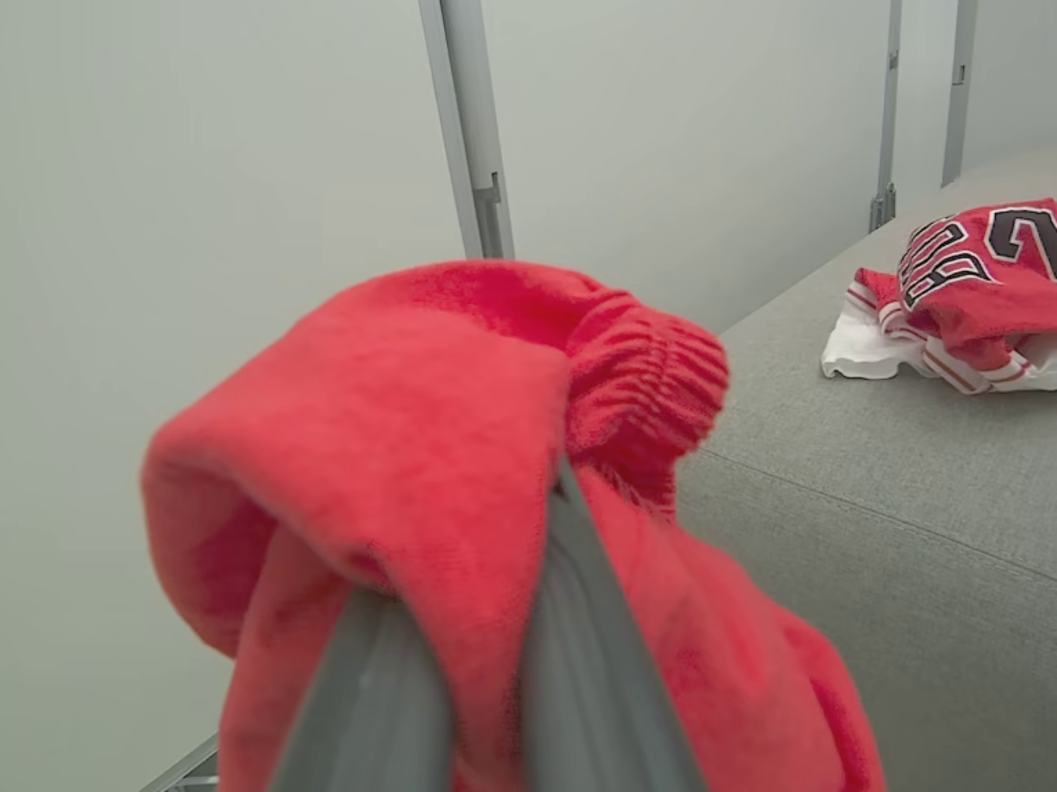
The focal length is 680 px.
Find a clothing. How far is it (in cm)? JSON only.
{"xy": [1018, 306], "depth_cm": 39.7}
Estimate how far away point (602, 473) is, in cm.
9.7
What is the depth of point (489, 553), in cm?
6.9
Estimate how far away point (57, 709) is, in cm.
54.2
